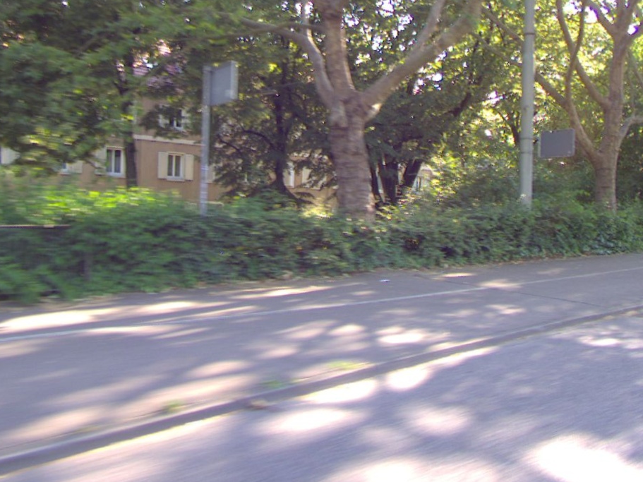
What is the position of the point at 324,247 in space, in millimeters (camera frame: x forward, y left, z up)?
(13332, -24, -106)

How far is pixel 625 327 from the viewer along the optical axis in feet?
31.7

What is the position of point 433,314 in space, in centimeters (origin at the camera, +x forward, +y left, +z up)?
(942, -142, -91)

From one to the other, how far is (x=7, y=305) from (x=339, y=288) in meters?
5.10

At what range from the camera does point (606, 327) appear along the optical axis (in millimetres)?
9586

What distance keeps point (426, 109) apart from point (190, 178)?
20.4 m

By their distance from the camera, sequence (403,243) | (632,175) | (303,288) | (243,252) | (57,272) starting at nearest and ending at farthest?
(57,272)
(303,288)
(243,252)
(403,243)
(632,175)

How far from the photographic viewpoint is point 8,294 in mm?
9177

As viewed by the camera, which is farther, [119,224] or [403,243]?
[403,243]

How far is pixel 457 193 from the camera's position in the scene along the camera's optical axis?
18.6 meters

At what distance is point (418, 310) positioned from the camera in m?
9.65

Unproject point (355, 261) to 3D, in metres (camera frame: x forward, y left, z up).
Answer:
(13.83, -0.63, -0.37)

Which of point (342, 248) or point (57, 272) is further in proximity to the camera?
point (342, 248)

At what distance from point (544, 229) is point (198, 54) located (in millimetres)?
11492

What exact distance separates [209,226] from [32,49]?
740 cm

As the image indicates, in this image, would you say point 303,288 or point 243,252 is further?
point 243,252

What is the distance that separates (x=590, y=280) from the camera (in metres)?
13.9

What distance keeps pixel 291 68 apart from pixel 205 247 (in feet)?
66.0

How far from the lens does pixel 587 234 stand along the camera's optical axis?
20.4 metres

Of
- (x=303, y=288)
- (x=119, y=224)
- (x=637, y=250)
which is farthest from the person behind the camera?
(x=637, y=250)

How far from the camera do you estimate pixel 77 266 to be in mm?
9852

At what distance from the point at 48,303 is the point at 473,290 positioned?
6684mm

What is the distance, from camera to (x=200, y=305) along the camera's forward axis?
29.8 ft
